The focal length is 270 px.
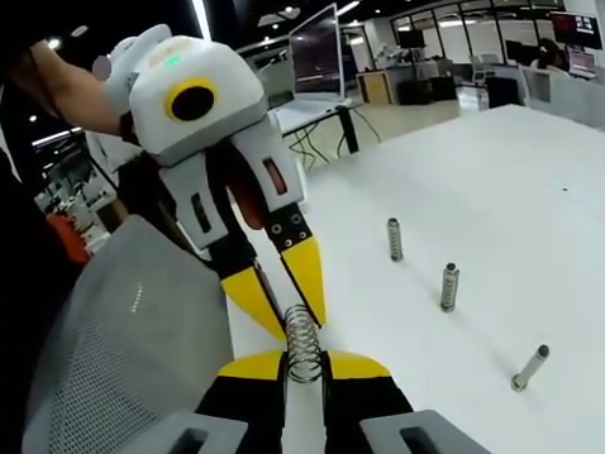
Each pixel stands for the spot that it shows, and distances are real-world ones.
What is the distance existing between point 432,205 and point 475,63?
5.737 m

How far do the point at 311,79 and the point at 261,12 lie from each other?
5.257 metres

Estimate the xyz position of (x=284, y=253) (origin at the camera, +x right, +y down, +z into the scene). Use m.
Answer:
(-0.010, 0.014, 0.143)

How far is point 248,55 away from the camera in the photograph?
17.234 feet

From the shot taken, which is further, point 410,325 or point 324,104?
point 324,104

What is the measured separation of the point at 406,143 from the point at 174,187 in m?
0.648

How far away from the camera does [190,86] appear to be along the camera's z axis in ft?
0.349

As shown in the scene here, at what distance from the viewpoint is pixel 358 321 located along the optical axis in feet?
0.868

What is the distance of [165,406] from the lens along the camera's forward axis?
0.192 meters

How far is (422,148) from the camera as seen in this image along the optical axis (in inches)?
23.49

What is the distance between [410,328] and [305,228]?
0.559ft

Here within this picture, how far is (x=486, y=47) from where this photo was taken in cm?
351.4

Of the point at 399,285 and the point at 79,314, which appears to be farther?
the point at 399,285

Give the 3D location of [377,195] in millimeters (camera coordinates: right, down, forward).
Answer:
(136, -58, 470)

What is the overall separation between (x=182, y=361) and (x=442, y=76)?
217.28 inches

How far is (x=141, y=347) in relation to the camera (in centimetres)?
22.1

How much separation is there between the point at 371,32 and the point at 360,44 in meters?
0.461

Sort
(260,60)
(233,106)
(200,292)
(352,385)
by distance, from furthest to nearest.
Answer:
1. (260,60)
2. (200,292)
3. (233,106)
4. (352,385)

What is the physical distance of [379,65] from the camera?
4632 millimetres

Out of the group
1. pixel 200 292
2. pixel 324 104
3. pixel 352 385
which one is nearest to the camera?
pixel 352 385

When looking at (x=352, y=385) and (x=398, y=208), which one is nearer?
(x=352, y=385)

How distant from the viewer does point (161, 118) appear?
114 millimetres

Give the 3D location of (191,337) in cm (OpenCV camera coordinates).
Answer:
(-13.2, 13.0, 28.0)
